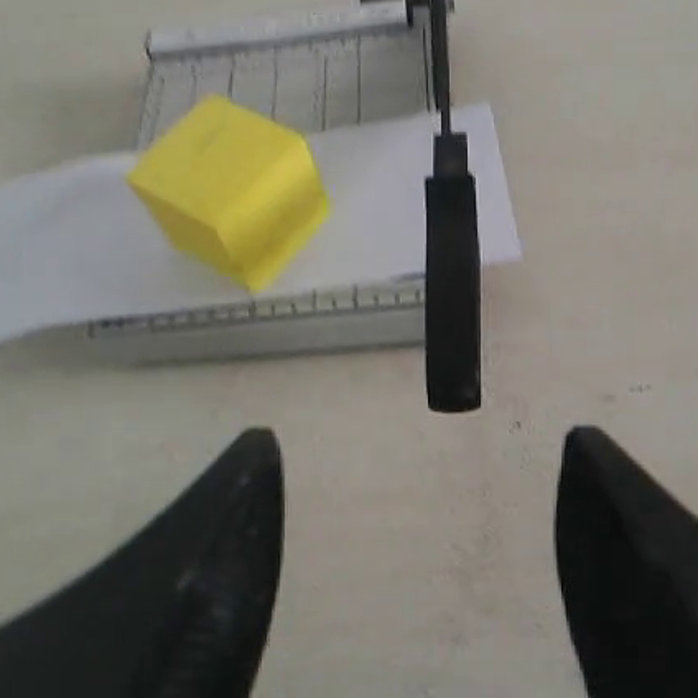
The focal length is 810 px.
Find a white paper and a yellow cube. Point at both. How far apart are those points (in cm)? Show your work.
White paper: at (56, 246), depth ≈ 42.6 cm
Yellow cube: at (228, 183), depth ≈ 35.7 cm
Offset across the image ≈ 10.8 cm
Depth offset = 42.6 - 35.7 = 6.9 cm
Distance = sqrt(offset across the image^2 + depth offset^2) = sqrt(10.8^2 + 6.9^2) = 12.8 cm
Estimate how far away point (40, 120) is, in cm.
54.6
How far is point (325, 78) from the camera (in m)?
0.48
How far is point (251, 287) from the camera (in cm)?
39.0
